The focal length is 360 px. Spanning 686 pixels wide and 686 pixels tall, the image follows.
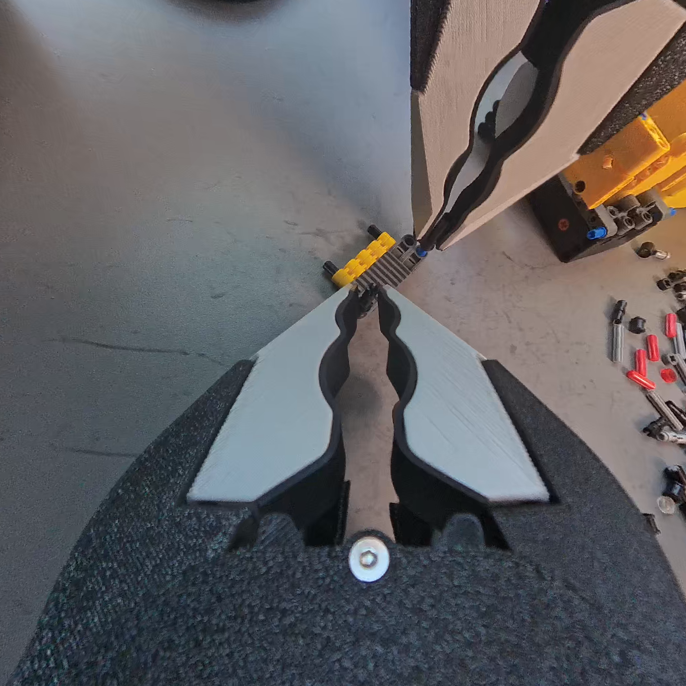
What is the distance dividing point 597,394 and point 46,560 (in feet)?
0.78

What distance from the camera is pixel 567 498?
62 millimetres

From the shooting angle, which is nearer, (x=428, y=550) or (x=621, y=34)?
(x=428, y=550)

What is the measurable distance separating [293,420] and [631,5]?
0.451 ft

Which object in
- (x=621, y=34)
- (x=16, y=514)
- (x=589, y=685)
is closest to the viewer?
(x=589, y=685)

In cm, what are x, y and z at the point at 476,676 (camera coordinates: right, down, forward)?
(1.5, 3.8, 4.2)

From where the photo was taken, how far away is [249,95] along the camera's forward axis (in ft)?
0.63

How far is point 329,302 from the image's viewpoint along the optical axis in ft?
0.39

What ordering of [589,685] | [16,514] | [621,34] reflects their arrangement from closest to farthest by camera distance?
1. [589,685]
2. [621,34]
3. [16,514]

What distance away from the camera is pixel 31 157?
0.516ft

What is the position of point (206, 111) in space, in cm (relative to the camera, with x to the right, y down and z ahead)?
(-6.7, -11.7, 18.2)

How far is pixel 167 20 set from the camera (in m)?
0.19

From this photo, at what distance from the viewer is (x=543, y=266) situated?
0.661 feet

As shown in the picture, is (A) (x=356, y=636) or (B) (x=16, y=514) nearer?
(A) (x=356, y=636)

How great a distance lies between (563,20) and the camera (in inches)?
3.88

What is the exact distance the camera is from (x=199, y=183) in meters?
0.17

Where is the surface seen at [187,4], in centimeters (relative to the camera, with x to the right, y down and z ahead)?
(-8.5, -18.9, 20.0)

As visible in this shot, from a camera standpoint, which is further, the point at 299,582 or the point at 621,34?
the point at 621,34

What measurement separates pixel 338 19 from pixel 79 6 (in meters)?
0.14

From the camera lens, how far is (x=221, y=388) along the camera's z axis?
0.294ft

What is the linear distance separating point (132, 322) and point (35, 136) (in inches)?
3.68

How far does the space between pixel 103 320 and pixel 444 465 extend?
13.7 cm

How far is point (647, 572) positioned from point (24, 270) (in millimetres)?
197
